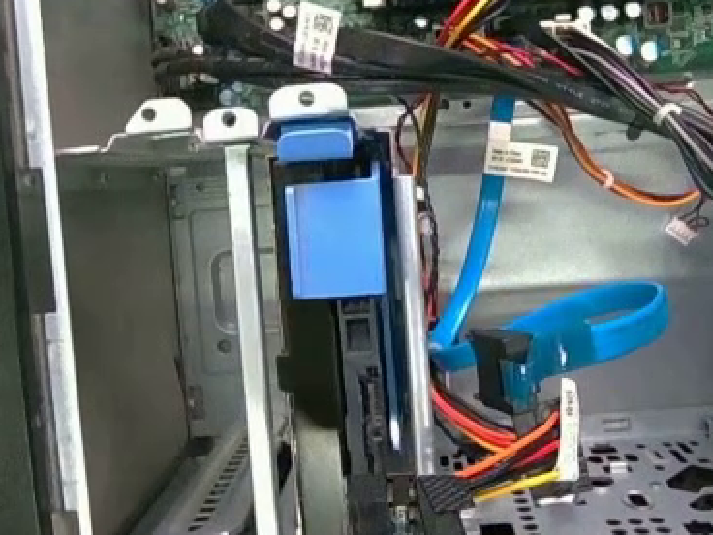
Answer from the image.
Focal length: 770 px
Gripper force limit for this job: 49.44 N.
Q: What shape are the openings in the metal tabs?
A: The openings in the metal tabs are round.
Q: Tell me the distance between the camera and the spot located at (324, 237). A rough figure will do.
A: 0.17 metres.
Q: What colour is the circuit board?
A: The circuit board is green.
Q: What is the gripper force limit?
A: 49.44 N
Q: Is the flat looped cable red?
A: No, the flat looped cable is blue.
Q: Tell me the distance between the camera and point (223, 289). A rough figure will do.
A: 0.33 metres.
